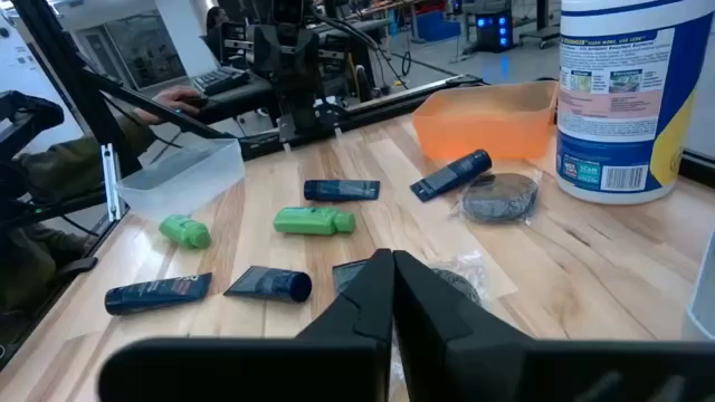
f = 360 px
[request] If the image were rotated 90 degrees counterclockwise, would the green bottle @ (298, 219) be above or below the dark navy tube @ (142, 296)?
1. below 2. above
[reply] 2.
[request] With the picture turned half a revolution, where would the gripper lie relative to the dark navy tube, right or left?
1. left 2. right
[reply] 1.
